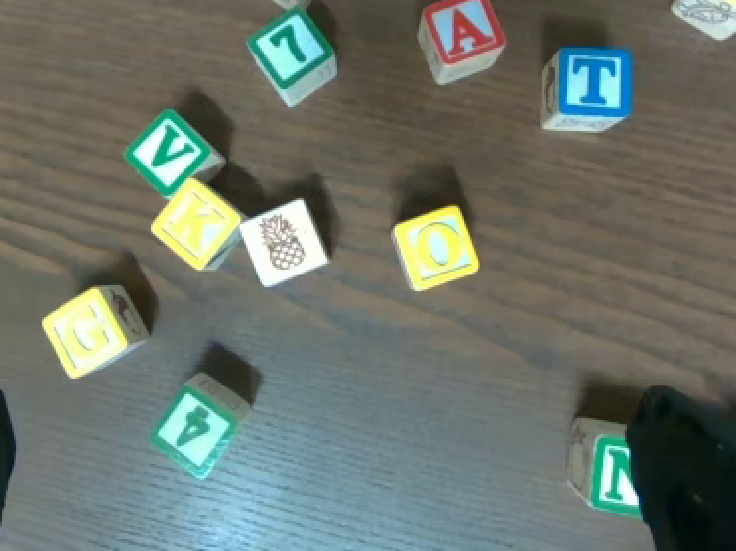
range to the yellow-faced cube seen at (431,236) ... 27.4cm
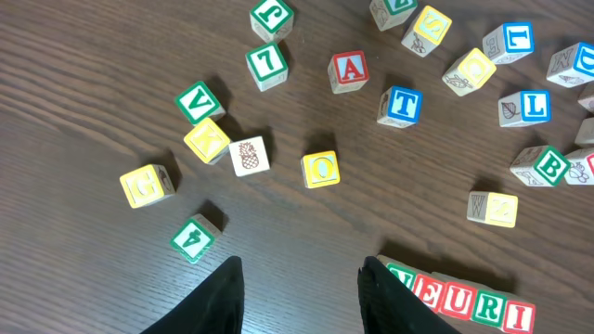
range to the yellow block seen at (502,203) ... 28.3cm
